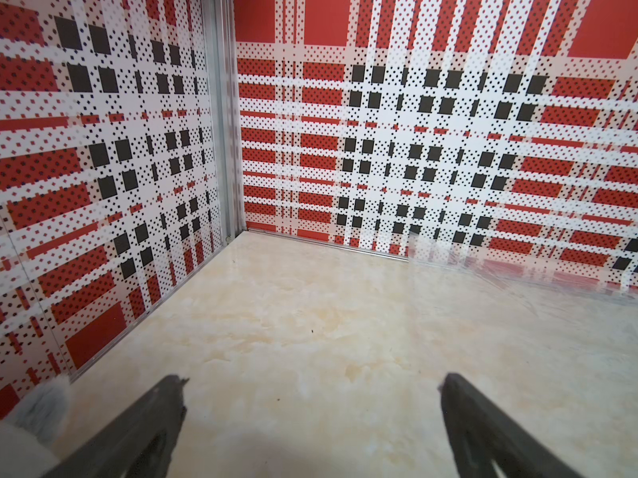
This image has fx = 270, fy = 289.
d(the surface at column 319, row 140, the table seen at column 296, row 310): 28.4 cm
d(the surface at column 217, row 131, the surface at column 255, row 129): 6.8 cm
d(the surface at column 95, row 305, the surface at column 343, row 182): 40.3 cm
d(the surface at column 414, row 131, the surface at column 450, row 77): 8.2 cm
estimated depth of the table seen at column 296, row 310: 34.6 cm
the surface at column 343, row 182 camera range: 50.2 cm
camera range to the surface at column 255, row 129: 48.5 cm
